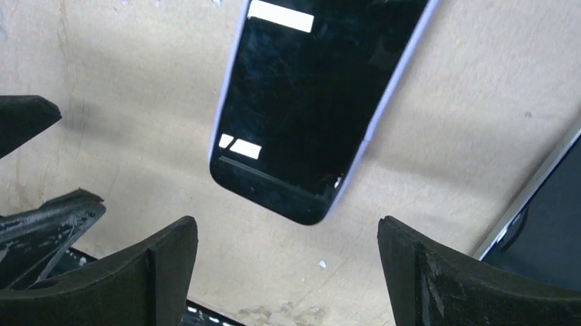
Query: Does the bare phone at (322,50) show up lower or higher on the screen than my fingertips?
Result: higher
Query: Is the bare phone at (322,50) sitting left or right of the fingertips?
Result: right
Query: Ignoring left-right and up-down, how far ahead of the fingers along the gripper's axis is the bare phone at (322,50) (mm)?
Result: around 56 millimetres
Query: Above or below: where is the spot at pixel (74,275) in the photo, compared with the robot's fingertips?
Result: below
